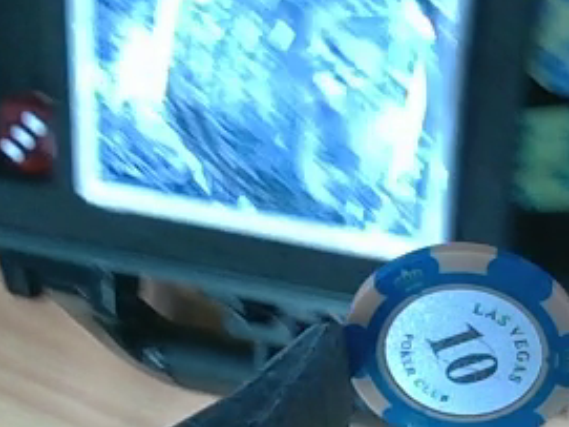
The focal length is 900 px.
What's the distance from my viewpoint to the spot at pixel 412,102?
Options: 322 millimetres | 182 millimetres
182 millimetres
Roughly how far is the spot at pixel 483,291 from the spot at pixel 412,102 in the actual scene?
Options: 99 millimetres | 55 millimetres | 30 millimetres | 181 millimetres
55 millimetres
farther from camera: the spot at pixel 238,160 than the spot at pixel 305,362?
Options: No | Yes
Yes
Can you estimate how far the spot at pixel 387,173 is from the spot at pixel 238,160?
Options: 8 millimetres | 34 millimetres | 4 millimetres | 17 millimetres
34 millimetres
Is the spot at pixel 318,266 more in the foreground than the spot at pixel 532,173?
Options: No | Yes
No
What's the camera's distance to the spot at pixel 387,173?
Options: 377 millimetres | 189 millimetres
189 millimetres
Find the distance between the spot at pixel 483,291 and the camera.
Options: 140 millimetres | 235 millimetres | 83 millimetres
140 millimetres
